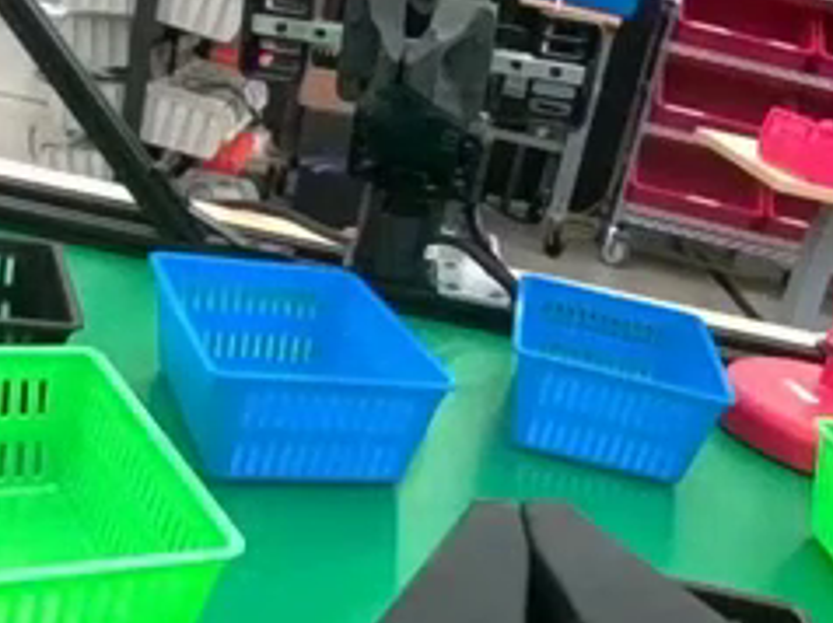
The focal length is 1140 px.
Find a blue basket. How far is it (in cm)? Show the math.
Position in the image: (621, 393)
Endpoints: (518, 358), (722, 408)
Apparent size = √((722 − 518)² + (408 − 358)²) = 210 px
Physical size ≈ 10.3 cm
Depth = focal length × physical size / apparent size = 1140 × 10.3 / 210 = 55.9 cm
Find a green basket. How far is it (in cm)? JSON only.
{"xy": [36, 488], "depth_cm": 43.7}
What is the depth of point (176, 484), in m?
0.367
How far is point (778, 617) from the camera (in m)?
0.374
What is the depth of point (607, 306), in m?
0.681
